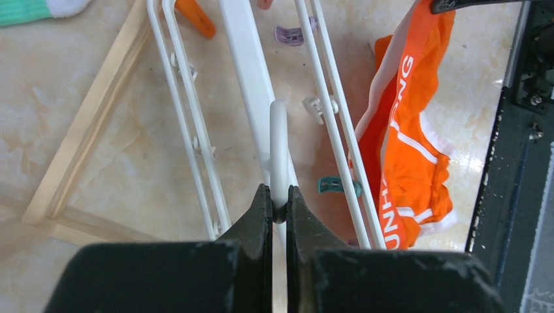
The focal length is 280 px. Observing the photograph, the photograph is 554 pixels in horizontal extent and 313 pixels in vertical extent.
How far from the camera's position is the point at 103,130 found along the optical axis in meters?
0.272

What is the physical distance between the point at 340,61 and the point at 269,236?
1.000 ft

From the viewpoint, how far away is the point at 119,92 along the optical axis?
27.4 cm

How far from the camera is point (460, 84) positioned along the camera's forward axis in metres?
0.398

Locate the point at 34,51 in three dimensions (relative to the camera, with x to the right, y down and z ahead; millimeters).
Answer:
(-226, -96, 256)

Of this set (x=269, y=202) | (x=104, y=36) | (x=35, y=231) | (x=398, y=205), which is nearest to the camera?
(x=269, y=202)

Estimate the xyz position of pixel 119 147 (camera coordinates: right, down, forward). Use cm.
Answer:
(-15.9, -0.9, 27.6)

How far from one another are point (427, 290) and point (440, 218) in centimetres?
39.0

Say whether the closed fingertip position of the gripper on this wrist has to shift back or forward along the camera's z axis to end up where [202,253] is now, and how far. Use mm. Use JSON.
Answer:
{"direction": "back", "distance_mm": 116}

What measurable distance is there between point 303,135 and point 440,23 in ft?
0.574

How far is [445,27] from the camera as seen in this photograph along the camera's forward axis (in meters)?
0.274

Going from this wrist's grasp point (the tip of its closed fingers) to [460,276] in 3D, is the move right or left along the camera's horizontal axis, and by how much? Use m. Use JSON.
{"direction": "right", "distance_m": 0.020}

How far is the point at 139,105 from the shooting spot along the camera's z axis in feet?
0.921

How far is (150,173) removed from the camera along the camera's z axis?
0.284m

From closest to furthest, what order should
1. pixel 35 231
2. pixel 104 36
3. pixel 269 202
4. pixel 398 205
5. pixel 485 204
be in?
1. pixel 269 202
2. pixel 35 231
3. pixel 104 36
4. pixel 398 205
5. pixel 485 204

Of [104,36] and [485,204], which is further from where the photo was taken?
[485,204]

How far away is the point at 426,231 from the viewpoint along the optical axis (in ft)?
1.190

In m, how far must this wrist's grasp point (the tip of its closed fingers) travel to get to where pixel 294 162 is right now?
0.179

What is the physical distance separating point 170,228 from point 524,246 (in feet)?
1.656

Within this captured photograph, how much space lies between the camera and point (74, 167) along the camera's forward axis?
0.249m

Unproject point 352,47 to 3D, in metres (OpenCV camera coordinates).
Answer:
(0.088, -0.135, 0.348)

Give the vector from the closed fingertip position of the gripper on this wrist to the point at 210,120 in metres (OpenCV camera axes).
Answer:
(-0.076, -0.057, 0.151)

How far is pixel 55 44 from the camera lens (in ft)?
0.853

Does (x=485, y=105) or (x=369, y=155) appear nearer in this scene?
(x=369, y=155)

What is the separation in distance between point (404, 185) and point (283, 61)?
0.702ft

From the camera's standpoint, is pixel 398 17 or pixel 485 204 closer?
pixel 398 17

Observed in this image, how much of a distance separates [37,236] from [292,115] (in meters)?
0.255
